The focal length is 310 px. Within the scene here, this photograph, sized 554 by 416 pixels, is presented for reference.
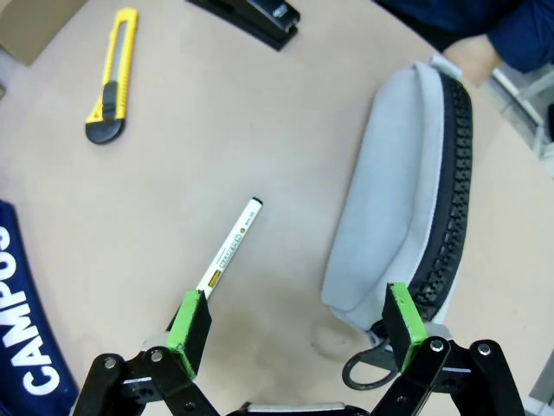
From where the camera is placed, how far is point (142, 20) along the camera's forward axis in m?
0.25

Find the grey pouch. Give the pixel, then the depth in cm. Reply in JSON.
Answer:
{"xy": [398, 199], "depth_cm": 19.7}

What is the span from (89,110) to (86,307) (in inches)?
6.81

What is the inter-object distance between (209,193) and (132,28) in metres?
0.18

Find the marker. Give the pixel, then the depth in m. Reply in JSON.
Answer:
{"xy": [229, 247], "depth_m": 0.241}

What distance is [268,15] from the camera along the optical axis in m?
0.23

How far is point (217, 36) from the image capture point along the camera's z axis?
0.26 metres

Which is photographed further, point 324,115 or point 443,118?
point 324,115

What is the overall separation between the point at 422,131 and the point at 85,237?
0.892 ft

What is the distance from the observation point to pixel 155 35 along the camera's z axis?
252 mm

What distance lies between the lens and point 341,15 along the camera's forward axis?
0.912 feet

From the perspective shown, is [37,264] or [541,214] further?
[541,214]

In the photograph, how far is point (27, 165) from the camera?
0.744 feet

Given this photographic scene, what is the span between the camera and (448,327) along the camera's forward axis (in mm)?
261

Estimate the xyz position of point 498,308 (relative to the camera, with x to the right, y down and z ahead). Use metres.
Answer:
(0.237, 0.101, 0.270)

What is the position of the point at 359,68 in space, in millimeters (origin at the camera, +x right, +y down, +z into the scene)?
(79, -140, 273)

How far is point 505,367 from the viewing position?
0.230 feet

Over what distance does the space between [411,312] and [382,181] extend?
12.6cm
